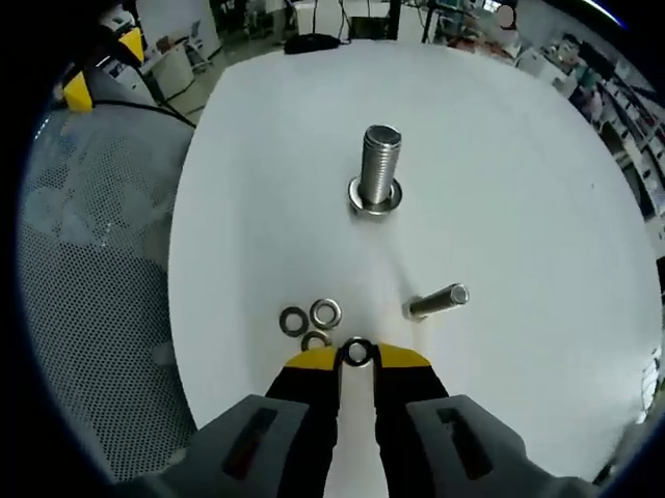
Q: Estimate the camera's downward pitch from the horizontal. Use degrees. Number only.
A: 69
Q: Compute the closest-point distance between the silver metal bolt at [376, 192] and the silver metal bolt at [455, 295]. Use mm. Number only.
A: 55
